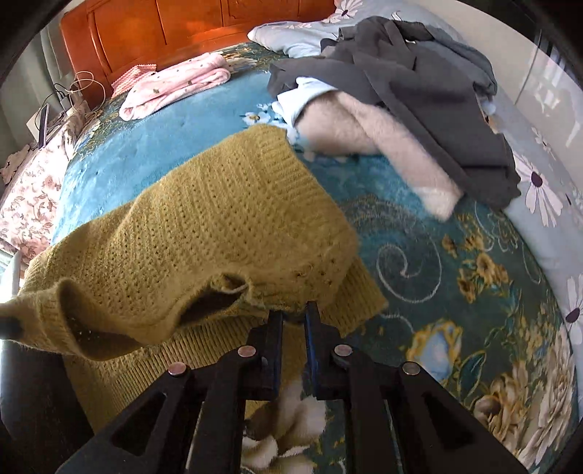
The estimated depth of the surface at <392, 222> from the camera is 9.5 inches.
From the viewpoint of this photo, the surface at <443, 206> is 8.6 inches away.
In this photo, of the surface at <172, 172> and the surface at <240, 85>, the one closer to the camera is the surface at <172, 172>.
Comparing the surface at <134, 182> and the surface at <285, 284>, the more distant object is the surface at <134, 182>.
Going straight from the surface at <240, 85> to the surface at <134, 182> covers 14.0 inches.
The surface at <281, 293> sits 5.1 inches from the camera.
